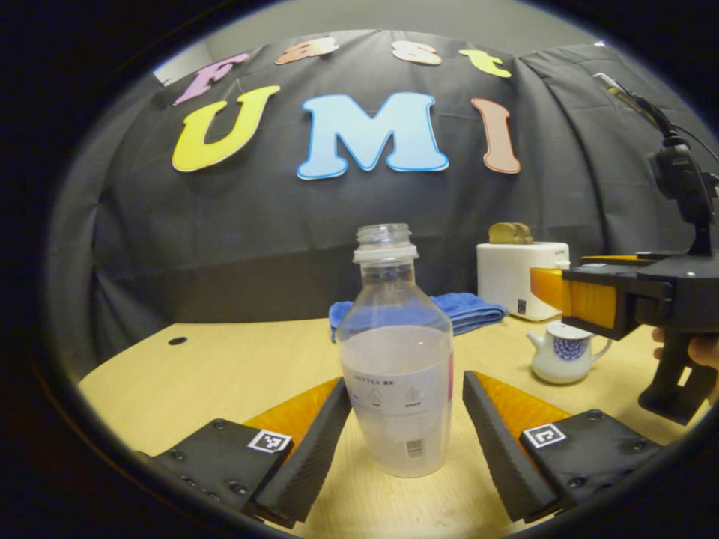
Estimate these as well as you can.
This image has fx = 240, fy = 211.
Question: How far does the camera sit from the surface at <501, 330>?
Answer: about 15.1 inches

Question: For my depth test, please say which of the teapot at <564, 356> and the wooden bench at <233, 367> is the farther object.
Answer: the wooden bench

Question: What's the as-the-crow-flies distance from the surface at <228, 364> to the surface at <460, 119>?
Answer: about 33.8 inches

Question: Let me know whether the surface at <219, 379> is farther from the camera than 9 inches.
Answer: yes

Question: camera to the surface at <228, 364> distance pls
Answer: about 14.3 inches

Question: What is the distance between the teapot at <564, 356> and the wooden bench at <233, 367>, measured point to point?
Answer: about 19.7 inches

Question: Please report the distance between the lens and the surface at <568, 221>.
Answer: about 19.6 inches

